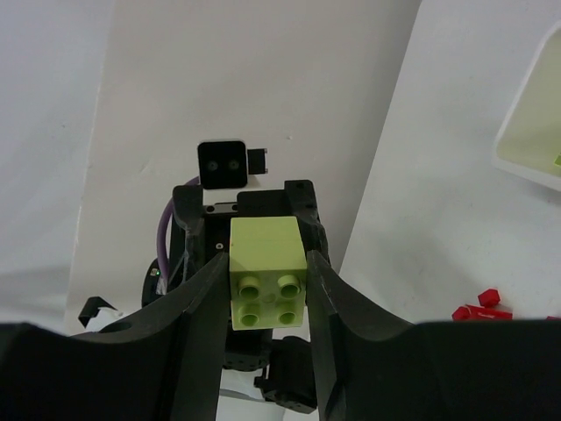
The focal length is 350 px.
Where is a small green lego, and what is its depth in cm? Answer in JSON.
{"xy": [267, 256], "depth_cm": 14.3}
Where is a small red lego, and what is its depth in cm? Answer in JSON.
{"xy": [489, 298], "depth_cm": 29.1}
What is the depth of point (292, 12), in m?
0.663
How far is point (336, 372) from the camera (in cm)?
6.8
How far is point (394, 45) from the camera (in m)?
0.694
